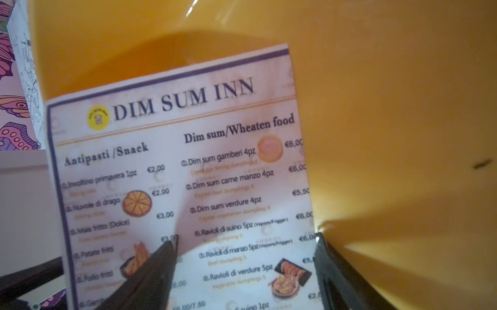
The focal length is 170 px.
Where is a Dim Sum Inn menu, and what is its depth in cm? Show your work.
Pixel: (176, 152)
Endpoints: (60, 208), (306, 176)
Size in the image = √((306 - 60)² + (208 - 176)²) = 248 px
Real size ≈ 13.9 cm
Depth = focal length × real size / size in the image = 170 × 13.9 / 248 = 9.5 cm
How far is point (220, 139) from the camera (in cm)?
9.4
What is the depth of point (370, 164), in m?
0.08
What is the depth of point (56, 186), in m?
0.10
